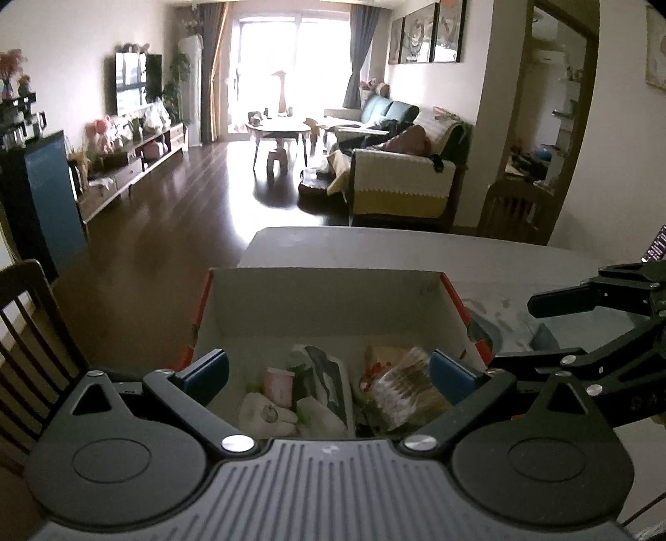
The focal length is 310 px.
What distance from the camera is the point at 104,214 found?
222.8 centimetres

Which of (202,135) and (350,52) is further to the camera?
(202,135)

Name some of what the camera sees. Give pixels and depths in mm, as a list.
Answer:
- grey desk (478, 254): 636 mm

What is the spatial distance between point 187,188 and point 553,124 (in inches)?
185.15

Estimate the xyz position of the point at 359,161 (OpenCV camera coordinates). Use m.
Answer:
(0.184, -0.736, 1.856)

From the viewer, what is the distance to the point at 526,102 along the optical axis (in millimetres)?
3662

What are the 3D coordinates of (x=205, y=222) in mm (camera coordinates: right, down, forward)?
(-958, -436, 2229)

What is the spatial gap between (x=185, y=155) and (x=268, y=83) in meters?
1.656

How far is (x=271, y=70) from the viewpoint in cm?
385.6

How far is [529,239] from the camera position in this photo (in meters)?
2.369

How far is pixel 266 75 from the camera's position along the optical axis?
3.896 meters

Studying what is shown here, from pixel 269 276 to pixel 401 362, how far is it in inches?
6.72

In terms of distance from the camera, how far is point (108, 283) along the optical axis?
154.5cm

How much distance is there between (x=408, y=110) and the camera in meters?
2.612

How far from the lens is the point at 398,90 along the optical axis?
3370mm

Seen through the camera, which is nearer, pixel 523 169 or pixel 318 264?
pixel 318 264

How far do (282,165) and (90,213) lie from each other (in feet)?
7.092

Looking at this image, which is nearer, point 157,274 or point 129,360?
point 129,360
